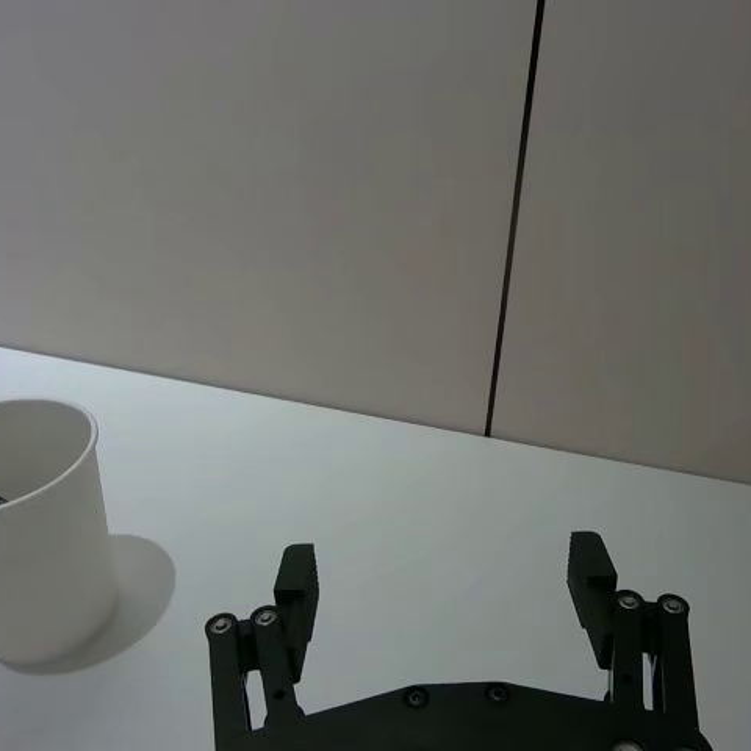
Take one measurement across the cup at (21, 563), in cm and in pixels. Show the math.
Real size: about 14.3 cm
Edge pixels: (1, 403), (34, 662)
Size in the image = sqrt((34 - 1)^2 + (662 - 403)^2) = 261 px
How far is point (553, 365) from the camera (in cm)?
50.6
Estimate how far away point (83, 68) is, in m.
0.470
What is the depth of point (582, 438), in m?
0.531
